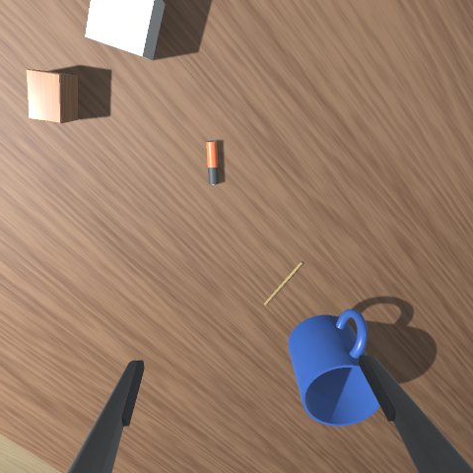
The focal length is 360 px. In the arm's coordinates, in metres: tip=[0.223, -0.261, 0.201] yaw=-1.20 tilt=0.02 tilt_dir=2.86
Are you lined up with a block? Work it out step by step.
Block: pixel (126, 25)
Spot straight below the gripper: (231, 187)
Gap right in the picture ≈ -0.083 m
Gap up in the picture ≈ 0.148 m
Picture right, in the arm's axes = (cos(yaw), sin(yaw)) = (cos(-1.20), sin(-1.20)) = (0.362, -0.932)
Picture up, in the arm's axes = (-sin(yaw), cos(yaw)) = (0.932, 0.362)
Move = gap right × picture right + gap up × picture up = -0.083 × (0.362, -0.932) + 0.148 × (0.932, 0.362) = (0.108, 0.131) m
Goal = tip + move = (0.223, -0.261) + (0.108, 0.131) = (0.331, -0.130) m
Distance to move = √(0.108² + 0.131²) = 0.170 m
Lined up (within 0.02 m)? 0.170 ≥ 0.02, so no
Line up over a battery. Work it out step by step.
Battery: pixel (212, 163)
Spot straight below the gripper: (231, 187)
Gap right in the picture ≈ -0.020 m
Gap up in the picture ≈ 0.029 m
Picture right, in the arm's axes = (cos(yaw), sin(yaw)) = (cos(-1.20), sin(-1.20)) = (0.362, -0.932)
Picture up, in the arm's axes = (-sin(yaw), cos(yaw)) = (0.932, 0.362)
Move = gap right × picture right + gap up × picture up = -0.020 × (0.362, -0.932) + 0.029 × (0.932, 0.362) = (0.020, 0.029) m
Goal = tip + move = (0.223, -0.261) + (0.020, 0.029) = (0.243, -0.232) m
Distance to move = √(0.020² + 0.029²) = 0.035 m
Lined up already (within 0.02 m)? 0.035 ≥ 0.02, so no
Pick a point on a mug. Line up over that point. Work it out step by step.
Mug: pixel (325, 353)
Spot straight below the gripper: (231, 187)
Gap right in the picture ≈ 0.096 m
Gap up in the picture ≈ -0.169 m
Picture right, in the arm's axes = (cos(yaw), sin(yaw)) = (cos(-1.20), sin(-1.20)) = (0.362, -0.932)
Picture up, in the arm's axes = (-sin(yaw), cos(yaw)) = (0.932, 0.362)
Move = gap right × picture right + gap up × picture up = 0.096 × (0.362, -0.932) + (-0.169) × (0.932, 0.362) = (-0.123, -0.151) m
Goal = tip + move = (0.223, -0.261) + (-0.123, -0.151) = (0.100, -0.412) m
Distance to move = √((-0.123)² + (-0.151)²) = 0.195 m
Lined up already (within 0.02 m)? 0.195 ≥ 0.02, so no
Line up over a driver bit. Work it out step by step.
Driver bit: pixel (283, 283)
Spot straight below the gripper: (231, 187)
Gap right in the picture ≈ 0.059 m
Gap up in the picture ≈ -0.118 m
Picture right, in the arm's axes = (cos(yaw), sin(yaw)) = (cos(-1.20), sin(-1.20)) = (0.362, -0.932)
Picture up, in the arm's axes = (-sin(yaw), cos(yaw)) = (0.932, 0.362)
Move = gap right × picture right + gap up × picture up = 0.059 × (0.362, -0.932) + (-0.118) × (0.932, 0.362) = (-0.089, -0.098) m
Goal = tip + move = (0.223, -0.261) + (-0.089, -0.098) = (0.134, -0.359) m
Distance to move = √((-0.089)² + (-0.098)²) = 0.132 m
Lined up already (within 0.02 m)? 0.132 ≥ 0.02, so no
